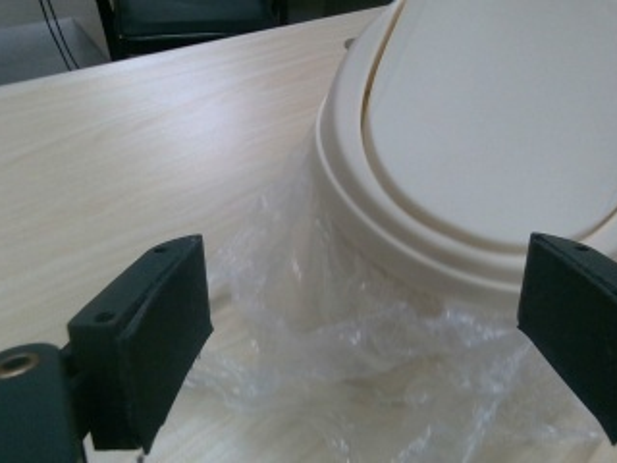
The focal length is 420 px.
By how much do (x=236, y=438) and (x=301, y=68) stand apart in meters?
0.37

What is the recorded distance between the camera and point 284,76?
1.448ft

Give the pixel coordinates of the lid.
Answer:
[511,124]

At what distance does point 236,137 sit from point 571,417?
1.042 feet

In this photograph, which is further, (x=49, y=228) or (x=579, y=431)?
(x=49, y=228)

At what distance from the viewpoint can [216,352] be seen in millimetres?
245

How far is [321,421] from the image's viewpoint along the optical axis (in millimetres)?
226

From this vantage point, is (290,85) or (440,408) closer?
(440,408)

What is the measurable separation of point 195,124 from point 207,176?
6.9 centimetres

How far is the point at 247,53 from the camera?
0.47 meters

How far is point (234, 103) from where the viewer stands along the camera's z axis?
40.2 cm

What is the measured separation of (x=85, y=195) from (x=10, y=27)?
1.29 m

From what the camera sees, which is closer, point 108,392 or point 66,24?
point 108,392

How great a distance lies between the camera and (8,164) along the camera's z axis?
1.074 ft

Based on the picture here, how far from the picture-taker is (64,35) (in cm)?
130.2

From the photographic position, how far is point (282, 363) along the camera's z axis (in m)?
0.24

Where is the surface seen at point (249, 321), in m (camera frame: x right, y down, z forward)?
(-0.036, 0.055, 0.260)

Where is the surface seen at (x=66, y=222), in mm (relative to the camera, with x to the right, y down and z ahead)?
(-168, -6, 297)
